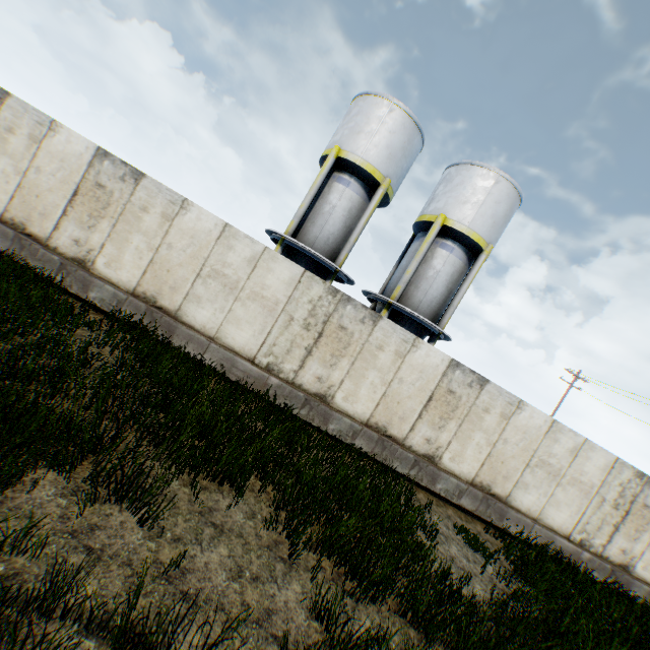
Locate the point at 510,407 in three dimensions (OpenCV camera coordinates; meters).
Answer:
(5.46, 2.44, 9.58)

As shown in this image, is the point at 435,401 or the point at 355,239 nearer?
the point at 435,401

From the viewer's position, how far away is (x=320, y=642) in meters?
3.44

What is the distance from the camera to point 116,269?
28.1 feet

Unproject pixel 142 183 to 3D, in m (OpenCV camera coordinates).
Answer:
(-4.75, -3.69, 8.47)

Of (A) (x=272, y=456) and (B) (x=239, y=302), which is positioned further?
(B) (x=239, y=302)

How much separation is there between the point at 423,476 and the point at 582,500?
16.8 ft

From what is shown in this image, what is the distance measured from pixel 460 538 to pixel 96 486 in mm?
8033

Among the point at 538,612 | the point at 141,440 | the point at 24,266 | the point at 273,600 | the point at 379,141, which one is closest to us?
the point at 273,600

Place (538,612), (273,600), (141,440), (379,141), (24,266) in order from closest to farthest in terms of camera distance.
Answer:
(273,600) < (141,440) < (538,612) < (24,266) < (379,141)

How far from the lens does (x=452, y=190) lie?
1540 centimetres

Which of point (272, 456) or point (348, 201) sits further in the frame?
point (348, 201)

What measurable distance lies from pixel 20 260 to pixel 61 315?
3.09m

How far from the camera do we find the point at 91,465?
3.94 meters

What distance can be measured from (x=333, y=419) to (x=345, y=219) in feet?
31.5

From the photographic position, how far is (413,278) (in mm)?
15664

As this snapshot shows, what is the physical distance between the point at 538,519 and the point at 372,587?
858 centimetres

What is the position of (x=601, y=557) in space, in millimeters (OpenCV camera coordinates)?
(8622, 7230, 10125)

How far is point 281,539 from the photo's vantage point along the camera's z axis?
454 cm

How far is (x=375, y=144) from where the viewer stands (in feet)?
47.1

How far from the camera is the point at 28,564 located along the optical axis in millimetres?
2682

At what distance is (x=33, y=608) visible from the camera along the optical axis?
8.00 feet

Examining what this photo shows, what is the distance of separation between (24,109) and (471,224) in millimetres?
15785
